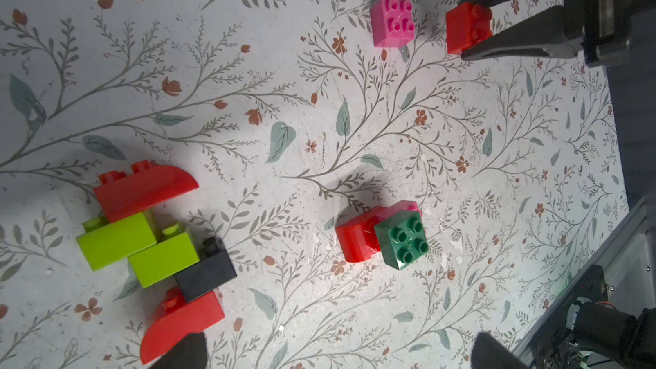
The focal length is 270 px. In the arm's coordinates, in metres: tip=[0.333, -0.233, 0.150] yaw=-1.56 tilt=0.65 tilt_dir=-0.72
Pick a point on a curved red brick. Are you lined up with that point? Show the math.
Curved red brick: pixel (143, 192)
Going straight down, the gripper lands at: (259, 260)
Offset right in the picture ≈ -0.069 m
Offset up in the picture ≈ 0.051 m
Picture right, in the arm's axes = (cos(yaw), sin(yaw)) = (cos(-1.56), sin(-1.56)) = (0.011, -1.000)
Picture up, in the arm's axes = (-sin(yaw), cos(yaw)) = (1.000, 0.011)
Move = offset right × picture right + offset up × picture up = -0.069 × (0.011, -1.000) + 0.051 × (1.000, 0.011) = (0.050, 0.070) m
New position = tip + move = (0.333, -0.233) + (0.050, 0.070) = (0.383, -0.163) m
Distance to move = √(0.050² + 0.070²) = 0.086 m
Lined up (within 0.02 m)? 0.086 ≥ 0.02, so no
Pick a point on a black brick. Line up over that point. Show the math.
Black brick: pixel (205, 272)
Going straight down, the gripper lands at: (259, 260)
Offset right in the picture ≈ -0.038 m
Offset up in the picture ≈ 0.004 m
Picture right, in the arm's axes = (cos(yaw), sin(yaw)) = (cos(-1.56), sin(-1.56)) = (0.011, -1.000)
Picture up, in the arm's axes = (-sin(yaw), cos(yaw)) = (1.000, 0.011)
Move = offset right × picture right + offset up × picture up = -0.038 × (0.011, -1.000) + 0.004 × (1.000, 0.011) = (0.004, 0.038) m
New position = tip + move = (0.333, -0.233) + (0.004, 0.038) = (0.337, -0.195) m
Distance to move = √(0.004² + 0.038²) = 0.038 m
Lined up before the move (within 0.02 m)? 0.038 ≥ 0.02, so no
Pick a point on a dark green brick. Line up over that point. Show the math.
Dark green brick: pixel (401, 239)
Going straight down, the gripper lands at: (259, 260)
Offset right in the picture ≈ 0.091 m
Offset up in the picture ≈ 0.017 m
Picture right, in the arm's axes = (cos(yaw), sin(yaw)) = (cos(-1.56), sin(-1.56)) = (0.011, -1.000)
Picture up, in the arm's axes = (-sin(yaw), cos(yaw)) = (1.000, 0.011)
Move = offset right × picture right + offset up × picture up = 0.091 × (0.011, -1.000) + 0.017 × (1.000, 0.011) = (0.018, -0.091) m
New position = tip + move = (0.333, -0.233) + (0.018, -0.091) = (0.351, -0.324) m
Distance to move = √(0.018² + (-0.091)²) = 0.093 m
Lined up before the move (within 0.02 m)? 0.093 ≥ 0.02, so no
